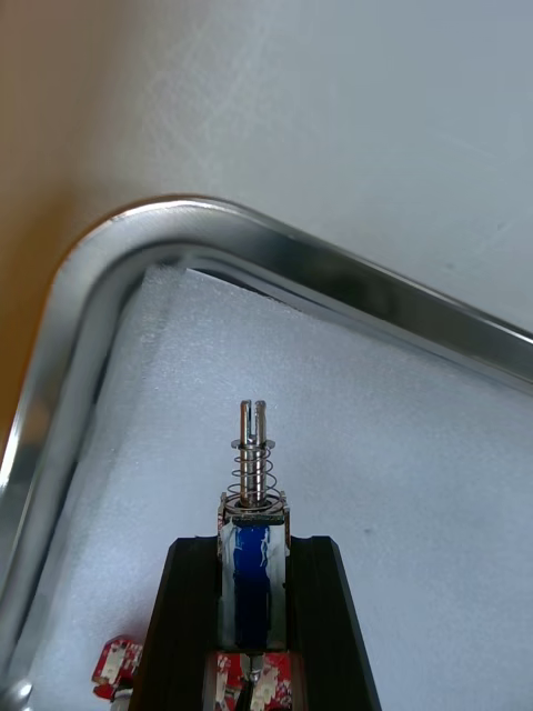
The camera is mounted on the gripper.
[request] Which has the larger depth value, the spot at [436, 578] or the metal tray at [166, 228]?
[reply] Farther: the spot at [436, 578]
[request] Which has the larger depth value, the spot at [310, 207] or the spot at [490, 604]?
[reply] Farther: the spot at [490, 604]
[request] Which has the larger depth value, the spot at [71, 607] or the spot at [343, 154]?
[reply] Farther: the spot at [71, 607]
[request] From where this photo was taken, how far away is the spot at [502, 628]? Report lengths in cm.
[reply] Depth: 17.7 cm.
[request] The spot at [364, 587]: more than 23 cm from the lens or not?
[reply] Nope.
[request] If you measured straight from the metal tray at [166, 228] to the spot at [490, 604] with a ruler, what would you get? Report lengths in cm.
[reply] Somewhere around 18.9 cm.
